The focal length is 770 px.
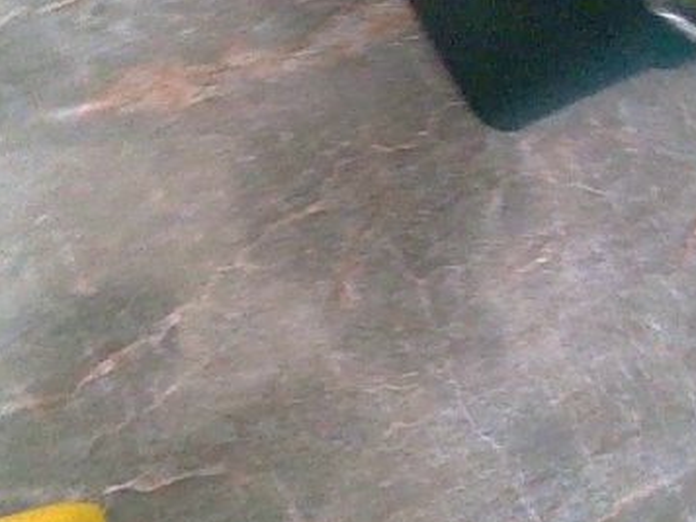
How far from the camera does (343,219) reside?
181 millimetres

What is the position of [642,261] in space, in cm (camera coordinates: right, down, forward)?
(8.0, 0.0, 20.5)

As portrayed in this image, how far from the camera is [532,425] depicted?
0.191 m

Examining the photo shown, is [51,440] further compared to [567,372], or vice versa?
[567,372]

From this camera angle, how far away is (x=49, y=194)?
0.535 feet

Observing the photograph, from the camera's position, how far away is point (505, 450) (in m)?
0.188

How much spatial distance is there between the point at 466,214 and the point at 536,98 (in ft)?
0.117

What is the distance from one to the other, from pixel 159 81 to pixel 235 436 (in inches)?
3.15

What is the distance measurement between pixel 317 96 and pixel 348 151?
0.049 ft

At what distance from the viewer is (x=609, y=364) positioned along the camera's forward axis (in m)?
0.199

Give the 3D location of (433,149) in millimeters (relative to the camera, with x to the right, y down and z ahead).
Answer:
(21, -28, 189)

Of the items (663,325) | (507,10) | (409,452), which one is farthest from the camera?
(663,325)

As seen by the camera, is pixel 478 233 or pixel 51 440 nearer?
pixel 51 440

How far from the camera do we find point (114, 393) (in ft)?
0.536

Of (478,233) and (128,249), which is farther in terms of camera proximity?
(478,233)

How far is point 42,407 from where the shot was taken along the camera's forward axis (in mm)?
159

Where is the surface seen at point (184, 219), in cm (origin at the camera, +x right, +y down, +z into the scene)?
(-3.5, -0.9, 17.1)

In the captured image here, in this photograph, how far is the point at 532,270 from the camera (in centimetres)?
19.5

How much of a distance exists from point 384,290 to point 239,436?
47 mm

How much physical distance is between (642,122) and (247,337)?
12.4 cm

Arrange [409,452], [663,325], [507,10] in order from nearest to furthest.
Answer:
[507,10]
[409,452]
[663,325]

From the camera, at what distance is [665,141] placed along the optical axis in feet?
0.692

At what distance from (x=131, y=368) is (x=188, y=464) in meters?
0.024
